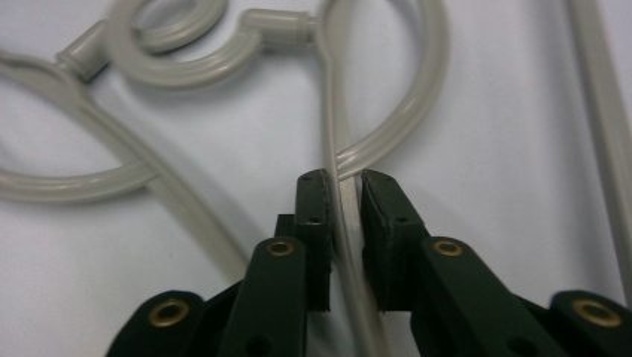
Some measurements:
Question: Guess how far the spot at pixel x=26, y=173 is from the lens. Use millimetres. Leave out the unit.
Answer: 117

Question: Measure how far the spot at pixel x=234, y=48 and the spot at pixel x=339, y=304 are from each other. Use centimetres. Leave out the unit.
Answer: 8.4

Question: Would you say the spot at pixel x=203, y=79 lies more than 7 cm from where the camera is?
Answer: yes

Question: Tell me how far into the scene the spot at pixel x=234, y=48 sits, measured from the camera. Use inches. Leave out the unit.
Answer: 4.1

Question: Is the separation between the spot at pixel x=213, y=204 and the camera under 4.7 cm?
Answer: no

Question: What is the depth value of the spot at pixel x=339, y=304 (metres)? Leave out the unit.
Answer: 0.084

